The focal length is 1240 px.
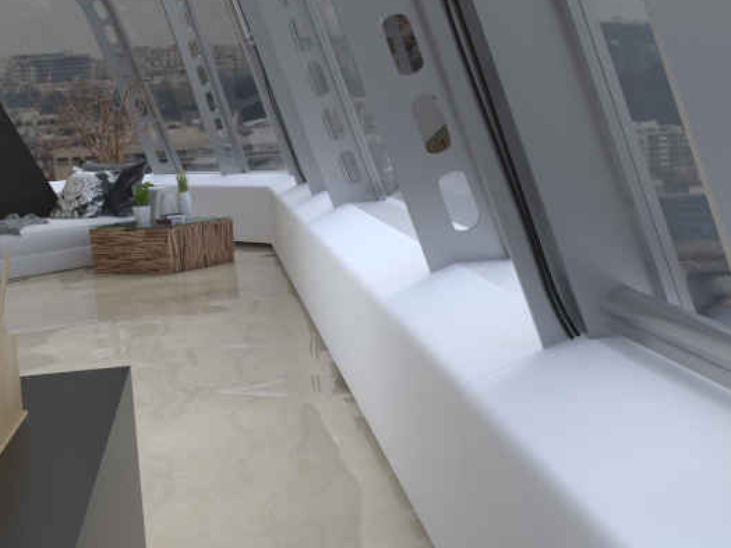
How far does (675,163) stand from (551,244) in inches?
18.8

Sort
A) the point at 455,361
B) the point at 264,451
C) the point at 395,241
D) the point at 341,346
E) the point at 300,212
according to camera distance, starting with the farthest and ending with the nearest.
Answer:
the point at 300,212 > the point at 341,346 > the point at 395,241 > the point at 264,451 > the point at 455,361

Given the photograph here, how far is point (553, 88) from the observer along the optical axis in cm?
278

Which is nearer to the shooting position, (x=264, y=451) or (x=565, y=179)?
(x=565, y=179)

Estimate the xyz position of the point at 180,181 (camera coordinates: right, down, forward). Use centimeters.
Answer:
(-171, -86, 1156)

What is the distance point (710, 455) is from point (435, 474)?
4.85 feet

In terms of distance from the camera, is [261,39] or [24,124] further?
[24,124]

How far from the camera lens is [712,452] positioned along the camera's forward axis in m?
1.99

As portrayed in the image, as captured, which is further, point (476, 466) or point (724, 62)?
point (476, 466)

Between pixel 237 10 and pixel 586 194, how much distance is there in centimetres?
815

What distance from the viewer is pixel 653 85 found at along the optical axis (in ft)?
8.06

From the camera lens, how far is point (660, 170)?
261 centimetres

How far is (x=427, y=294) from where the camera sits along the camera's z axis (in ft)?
13.5

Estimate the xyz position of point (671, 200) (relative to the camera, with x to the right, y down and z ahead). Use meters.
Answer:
(0.66, -0.16, 2.61)

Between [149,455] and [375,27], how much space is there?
75.9 inches

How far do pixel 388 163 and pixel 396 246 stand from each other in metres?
1.65

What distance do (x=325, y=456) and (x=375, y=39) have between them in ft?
5.21

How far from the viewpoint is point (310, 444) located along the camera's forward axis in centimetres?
495

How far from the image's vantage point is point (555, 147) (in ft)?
9.17

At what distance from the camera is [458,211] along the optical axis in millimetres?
5283

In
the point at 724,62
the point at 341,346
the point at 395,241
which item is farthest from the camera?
the point at 341,346

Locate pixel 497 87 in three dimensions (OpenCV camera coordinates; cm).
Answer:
(31, -43, 285)

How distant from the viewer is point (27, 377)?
2.26 meters
